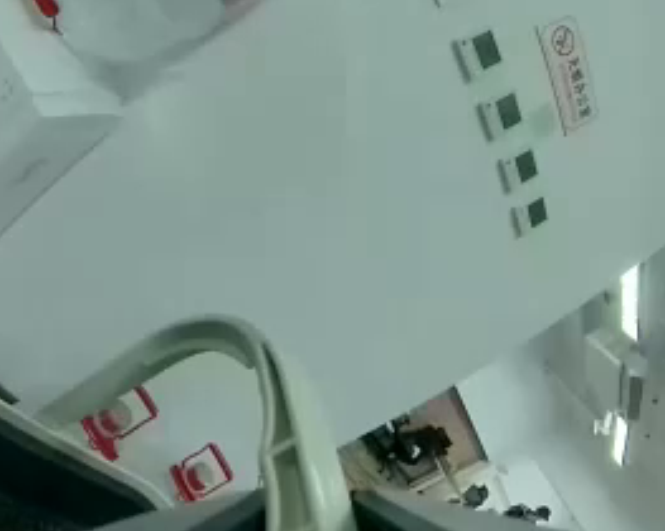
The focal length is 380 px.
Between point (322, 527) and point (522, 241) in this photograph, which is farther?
point (522, 241)

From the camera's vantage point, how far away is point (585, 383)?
397.8cm

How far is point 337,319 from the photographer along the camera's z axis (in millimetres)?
868

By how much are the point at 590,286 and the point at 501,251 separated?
1.247ft

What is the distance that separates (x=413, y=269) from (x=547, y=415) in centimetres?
508.3

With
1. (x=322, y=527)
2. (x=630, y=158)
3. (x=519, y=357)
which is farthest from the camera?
(x=519, y=357)

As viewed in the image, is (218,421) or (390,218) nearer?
(390,218)

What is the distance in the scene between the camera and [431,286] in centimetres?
88.5

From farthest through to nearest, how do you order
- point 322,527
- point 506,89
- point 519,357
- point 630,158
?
point 519,357, point 630,158, point 506,89, point 322,527

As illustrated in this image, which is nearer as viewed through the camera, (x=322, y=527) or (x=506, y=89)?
(x=322, y=527)

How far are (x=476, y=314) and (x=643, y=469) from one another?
497.4 cm

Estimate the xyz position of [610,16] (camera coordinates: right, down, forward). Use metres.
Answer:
(0.627, -0.572, 0.691)

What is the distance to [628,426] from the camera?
3521 mm

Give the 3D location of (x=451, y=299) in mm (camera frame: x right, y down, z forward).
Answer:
(291, 81, 914)

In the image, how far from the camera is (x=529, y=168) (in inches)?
31.80

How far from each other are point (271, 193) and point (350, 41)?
308 millimetres

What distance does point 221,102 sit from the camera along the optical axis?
24.67 inches

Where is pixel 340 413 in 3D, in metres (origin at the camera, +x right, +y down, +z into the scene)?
(0.024, 0.409, 1.006)

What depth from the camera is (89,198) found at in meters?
0.64

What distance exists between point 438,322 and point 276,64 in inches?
27.00

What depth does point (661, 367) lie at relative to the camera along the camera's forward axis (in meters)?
3.21

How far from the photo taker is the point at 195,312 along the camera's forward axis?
0.78 metres

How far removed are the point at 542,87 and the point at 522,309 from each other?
0.56 metres
